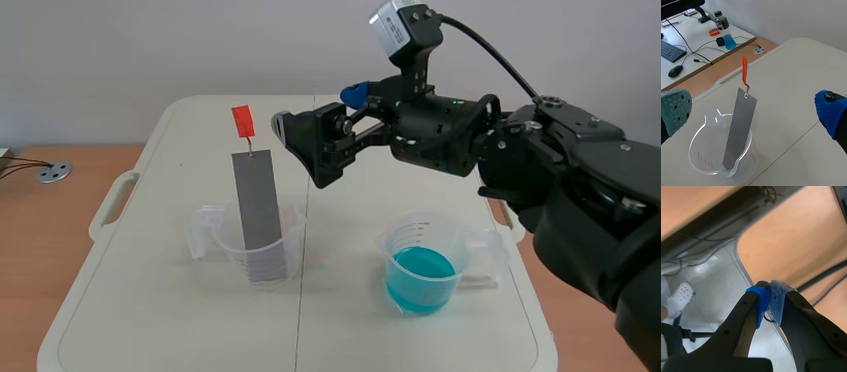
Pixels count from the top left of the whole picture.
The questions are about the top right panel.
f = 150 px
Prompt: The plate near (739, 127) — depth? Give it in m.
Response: Somewhere near 0.233 m.

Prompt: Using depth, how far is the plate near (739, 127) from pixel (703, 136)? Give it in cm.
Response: Around 6.4 cm, point to point.

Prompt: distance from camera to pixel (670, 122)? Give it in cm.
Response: Pixel (670, 122) sits about 9.6 cm away.

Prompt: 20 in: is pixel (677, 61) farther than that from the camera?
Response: yes

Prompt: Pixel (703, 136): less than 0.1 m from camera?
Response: no

